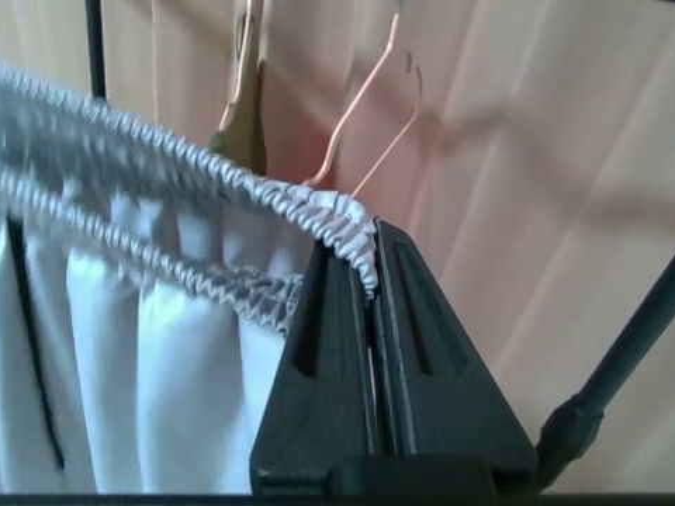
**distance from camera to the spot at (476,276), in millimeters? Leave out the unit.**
594

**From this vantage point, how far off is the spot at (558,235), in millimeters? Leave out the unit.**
515

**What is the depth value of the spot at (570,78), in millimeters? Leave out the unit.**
447

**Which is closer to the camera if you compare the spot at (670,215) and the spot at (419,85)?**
spot at (670,215)

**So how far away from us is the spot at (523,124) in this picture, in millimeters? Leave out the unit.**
488

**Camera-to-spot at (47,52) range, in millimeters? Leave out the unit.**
874

